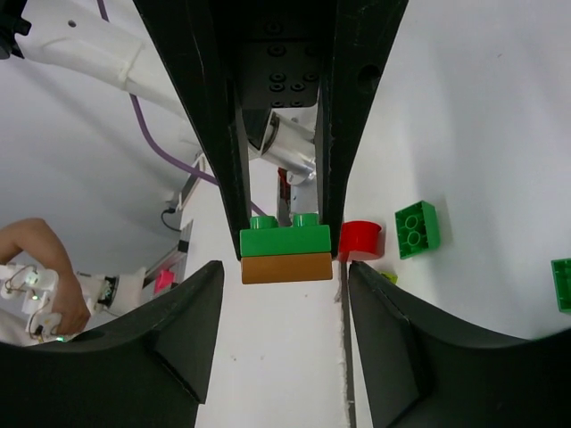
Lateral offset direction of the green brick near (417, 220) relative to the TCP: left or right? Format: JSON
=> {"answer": "right"}
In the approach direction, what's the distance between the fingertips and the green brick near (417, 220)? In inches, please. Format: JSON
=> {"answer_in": 4.8}
